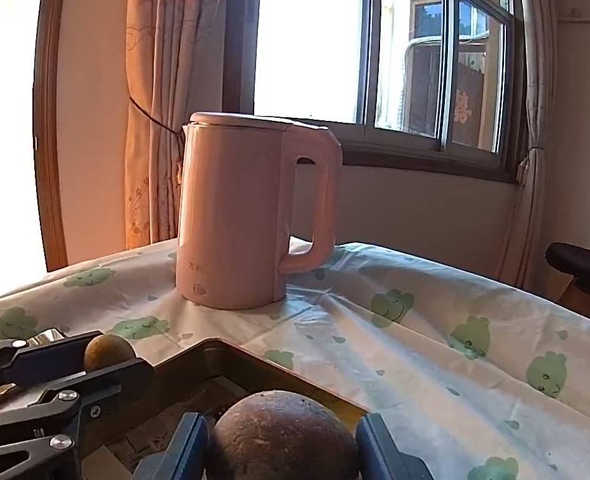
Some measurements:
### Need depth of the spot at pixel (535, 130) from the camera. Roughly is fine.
Close to 1.85 metres.

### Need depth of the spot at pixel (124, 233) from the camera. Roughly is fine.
Close to 1.02 metres.

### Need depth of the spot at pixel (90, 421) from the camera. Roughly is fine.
Close to 0.12 metres.

